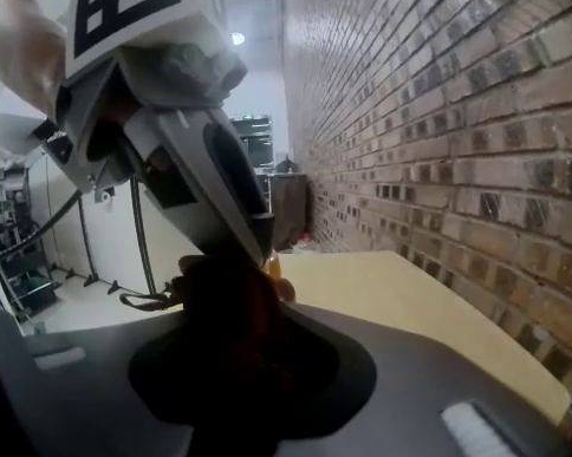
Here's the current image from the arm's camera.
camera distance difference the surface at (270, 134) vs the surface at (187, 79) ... 4782 millimetres
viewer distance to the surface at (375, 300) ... 343 millimetres
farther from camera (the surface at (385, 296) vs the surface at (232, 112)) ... the surface at (232, 112)
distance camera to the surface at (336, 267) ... 491 millimetres
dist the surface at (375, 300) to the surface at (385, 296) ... 31 millimetres
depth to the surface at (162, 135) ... 53 millimetres
